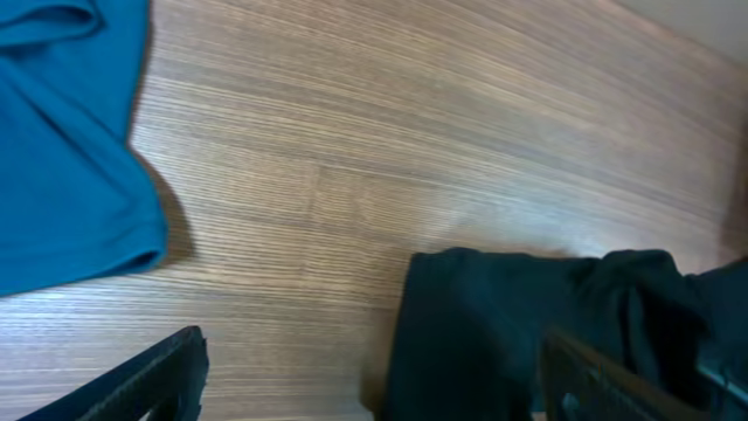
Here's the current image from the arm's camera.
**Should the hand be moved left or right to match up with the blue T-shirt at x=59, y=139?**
left

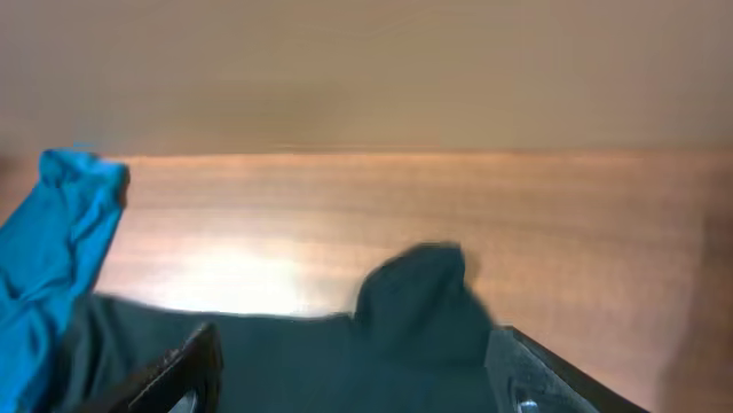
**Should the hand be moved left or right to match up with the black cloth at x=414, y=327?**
right

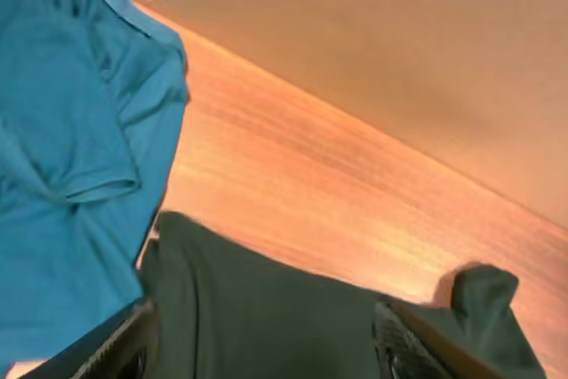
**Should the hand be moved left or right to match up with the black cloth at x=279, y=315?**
right

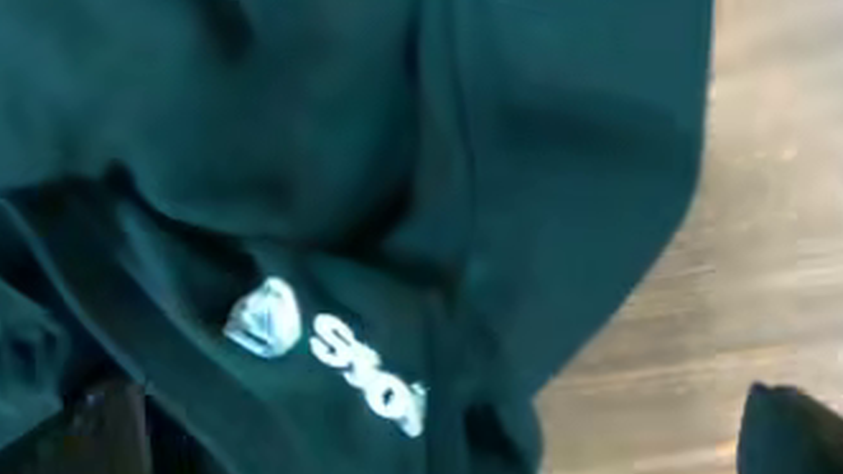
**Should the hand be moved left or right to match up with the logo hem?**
left

